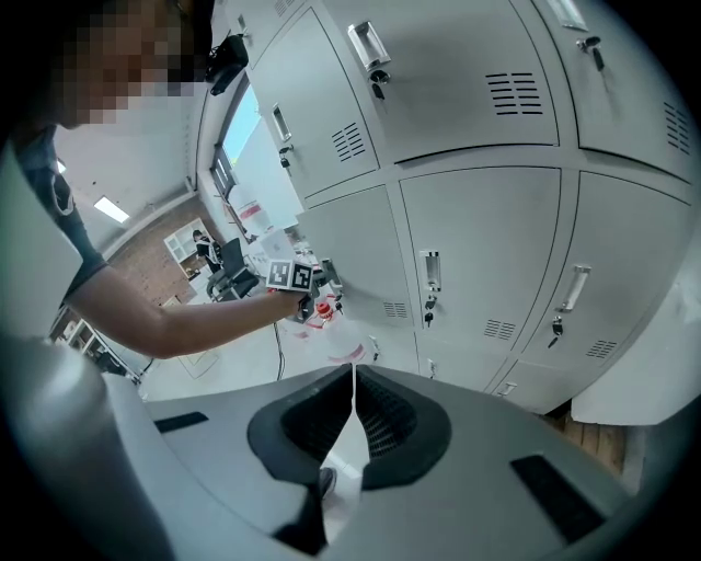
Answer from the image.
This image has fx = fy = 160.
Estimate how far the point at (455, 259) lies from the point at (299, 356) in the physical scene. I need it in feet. Straight line: 4.2 ft.
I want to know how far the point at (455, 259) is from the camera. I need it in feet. Looks like 1.0 ft.
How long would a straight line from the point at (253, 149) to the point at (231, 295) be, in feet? ~5.9 ft
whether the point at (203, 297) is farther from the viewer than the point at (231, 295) Yes.
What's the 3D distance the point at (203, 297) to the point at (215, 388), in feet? Roughly 9.7 ft.
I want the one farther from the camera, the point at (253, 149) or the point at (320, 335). Probably the point at (253, 149).
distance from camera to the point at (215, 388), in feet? 3.9 ft, roughly.
